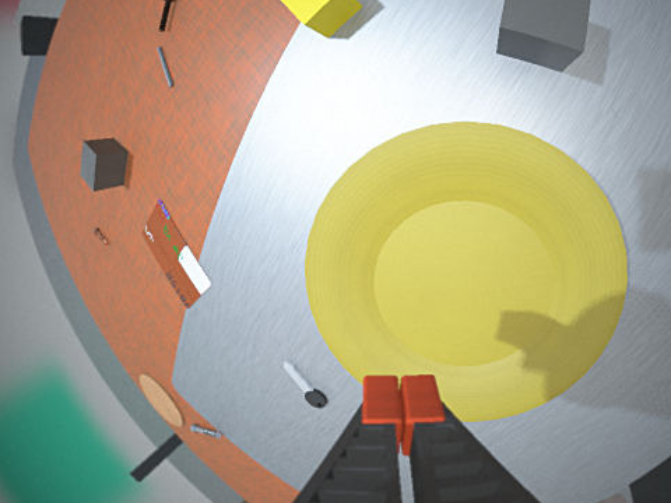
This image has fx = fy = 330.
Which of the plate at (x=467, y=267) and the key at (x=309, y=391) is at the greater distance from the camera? The key is further.
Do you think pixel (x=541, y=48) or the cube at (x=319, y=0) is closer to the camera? Pixel (x=541, y=48) is closest.
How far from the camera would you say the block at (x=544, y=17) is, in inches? Depth: 3.1 in.
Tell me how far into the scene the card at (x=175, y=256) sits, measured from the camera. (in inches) Approximately 10.4 in.
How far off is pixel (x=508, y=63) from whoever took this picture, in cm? Roughly 12.1 cm from the viewpoint.
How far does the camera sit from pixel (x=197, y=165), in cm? Around 22.2 cm.
